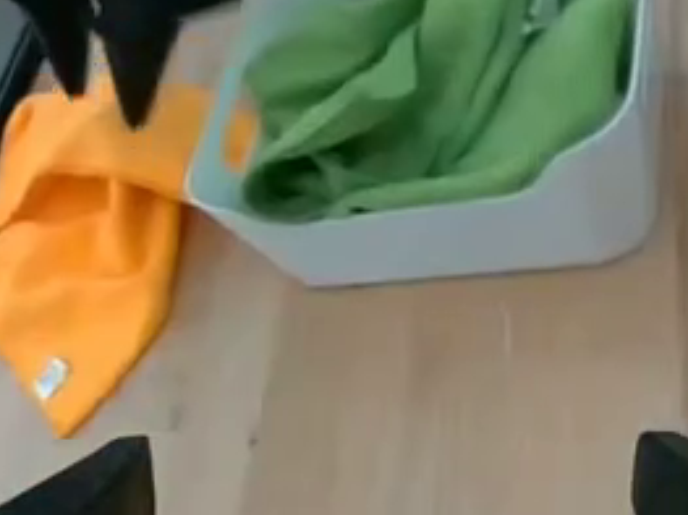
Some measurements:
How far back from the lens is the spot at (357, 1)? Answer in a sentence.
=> That's 412 mm.
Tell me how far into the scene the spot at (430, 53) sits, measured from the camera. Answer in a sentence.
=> The spot at (430, 53) sits about 371 mm away.
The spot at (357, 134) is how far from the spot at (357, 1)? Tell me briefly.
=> 82 mm or so.
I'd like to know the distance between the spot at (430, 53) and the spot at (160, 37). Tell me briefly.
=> 138 mm or so.
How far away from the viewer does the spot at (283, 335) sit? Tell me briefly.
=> Somewhere near 422 mm.
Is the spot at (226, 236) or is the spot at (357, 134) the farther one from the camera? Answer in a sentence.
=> The spot at (226, 236), it's more distant.
